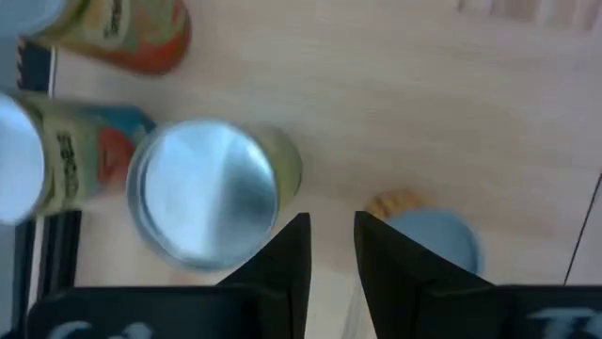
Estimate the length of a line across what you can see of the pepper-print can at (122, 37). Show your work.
Real size ≈ 9.6 cm
Edges: (28, 37), (189, 37)
Size in the image = 189 - 28 = 161 px
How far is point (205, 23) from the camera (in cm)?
21.9
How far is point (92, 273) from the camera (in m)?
0.30
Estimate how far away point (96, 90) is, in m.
0.23
